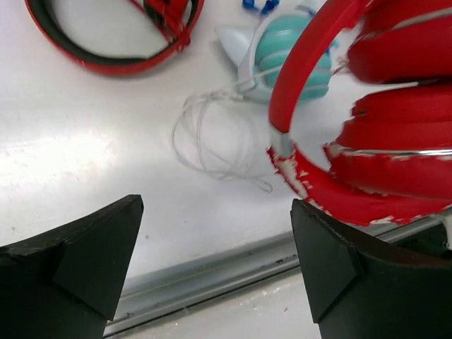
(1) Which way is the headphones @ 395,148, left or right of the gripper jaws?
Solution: right
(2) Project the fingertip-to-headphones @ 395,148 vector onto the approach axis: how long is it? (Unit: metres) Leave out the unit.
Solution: 0.007
